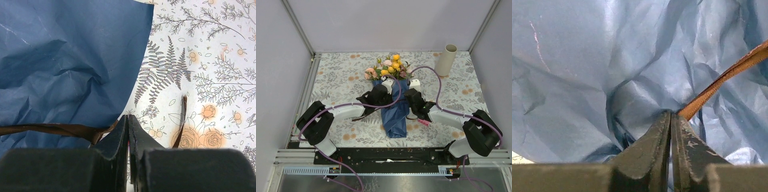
<question>The ribbon near <743, 60>, left or right of the fingertips, and how much (mm)? Use signs: + is right.</question>
<answer>+45</answer>
<question>What's the approach-axis offset to the ribbon near <743, 60> from the fingertips (mm)?</question>
<answer>35</answer>
